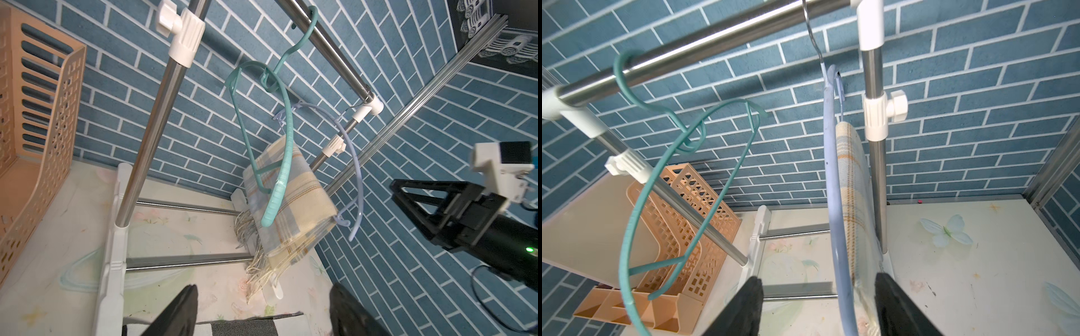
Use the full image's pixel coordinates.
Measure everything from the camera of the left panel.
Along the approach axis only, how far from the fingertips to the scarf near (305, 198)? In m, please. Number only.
0.281
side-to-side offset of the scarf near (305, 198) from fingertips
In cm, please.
9.2 right
